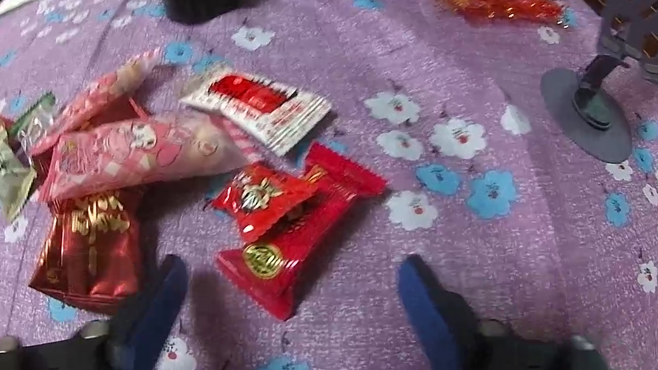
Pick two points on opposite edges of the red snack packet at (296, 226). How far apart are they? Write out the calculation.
Actual size ≈ 6.6 cm
Opposite edges: (248, 293), (347, 158)
Size in pixels = √((347 − 248)² + (293 − 158)²) = 167 px
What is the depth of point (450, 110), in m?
0.162
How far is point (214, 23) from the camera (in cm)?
22.4
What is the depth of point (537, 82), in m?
0.177
